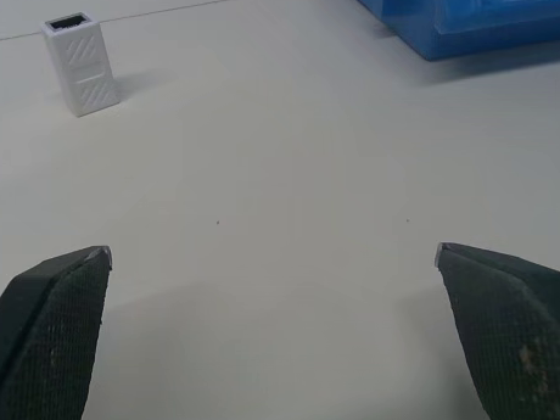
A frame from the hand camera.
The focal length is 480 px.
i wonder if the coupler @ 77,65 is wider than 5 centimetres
no
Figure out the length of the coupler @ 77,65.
3.9 centimetres
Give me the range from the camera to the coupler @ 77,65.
19.2 centimetres
